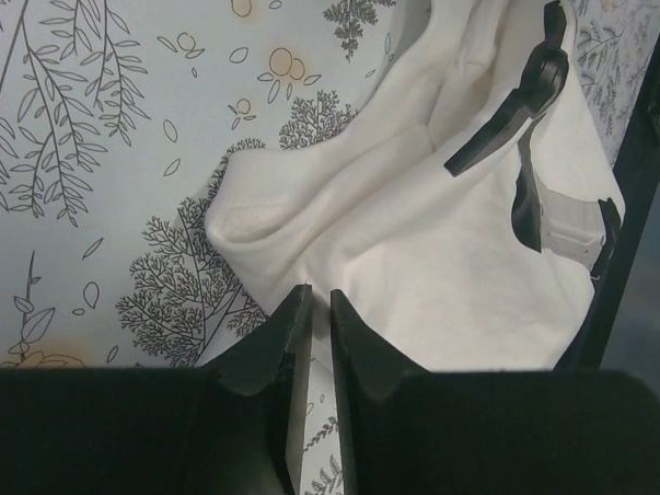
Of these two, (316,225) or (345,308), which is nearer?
(345,308)

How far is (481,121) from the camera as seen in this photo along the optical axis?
16.2 centimetres

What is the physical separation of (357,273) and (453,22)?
0.425ft

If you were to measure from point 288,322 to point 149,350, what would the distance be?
0.233 ft

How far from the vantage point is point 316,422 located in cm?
20.7

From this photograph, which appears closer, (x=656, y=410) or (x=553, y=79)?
(x=656, y=410)

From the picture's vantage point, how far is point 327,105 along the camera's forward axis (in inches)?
7.17

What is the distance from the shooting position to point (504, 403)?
32 millimetres

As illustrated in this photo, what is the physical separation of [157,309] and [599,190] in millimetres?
279

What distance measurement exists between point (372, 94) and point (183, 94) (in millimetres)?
89

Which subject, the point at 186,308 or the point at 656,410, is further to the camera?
the point at 186,308

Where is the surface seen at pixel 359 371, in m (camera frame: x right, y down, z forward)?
(0.005, 0.022, 0.077)

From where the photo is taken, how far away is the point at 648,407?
32 millimetres

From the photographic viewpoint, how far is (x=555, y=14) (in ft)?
0.631

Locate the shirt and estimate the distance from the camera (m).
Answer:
[418,229], 0.175 m

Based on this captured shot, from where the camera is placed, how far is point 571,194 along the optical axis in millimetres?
264

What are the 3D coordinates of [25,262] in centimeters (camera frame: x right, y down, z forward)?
(-9.0, 0.4, 12.3)

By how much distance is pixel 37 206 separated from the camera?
12.3cm
